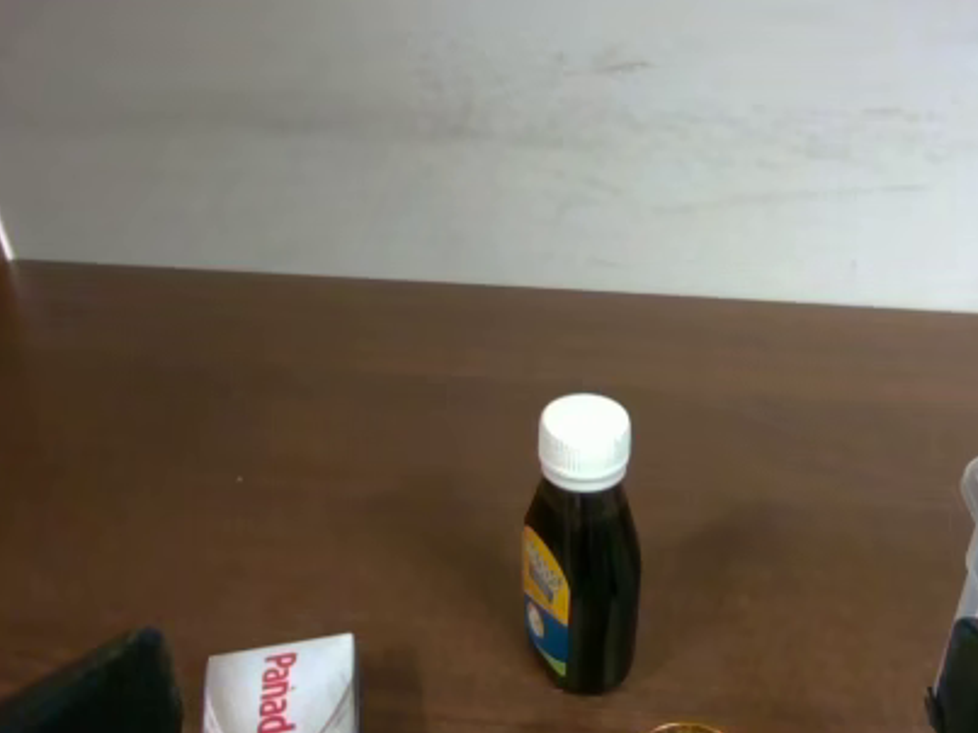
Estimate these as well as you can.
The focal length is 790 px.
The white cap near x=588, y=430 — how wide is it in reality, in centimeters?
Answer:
Around 2.9cm.
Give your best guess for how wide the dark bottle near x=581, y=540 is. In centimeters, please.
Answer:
Around 3.9cm.
